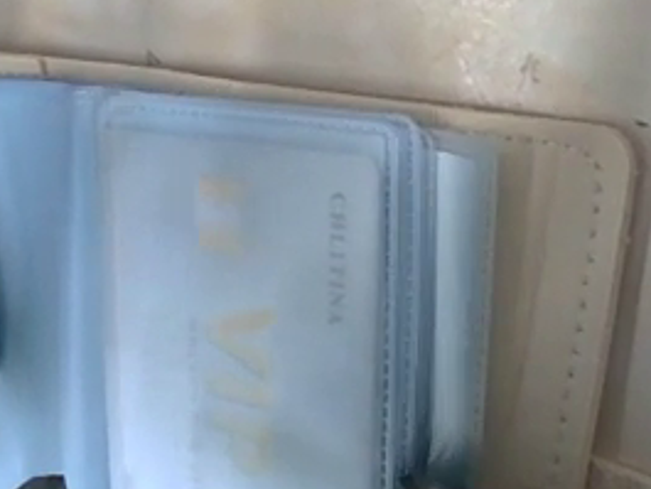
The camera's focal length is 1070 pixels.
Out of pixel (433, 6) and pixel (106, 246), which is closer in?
pixel (433, 6)

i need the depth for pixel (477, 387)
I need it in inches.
5.6 inches

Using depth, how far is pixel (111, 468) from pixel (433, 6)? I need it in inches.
3.8 inches

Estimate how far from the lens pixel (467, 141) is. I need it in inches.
5.5 inches

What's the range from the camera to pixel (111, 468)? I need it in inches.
7.2 inches

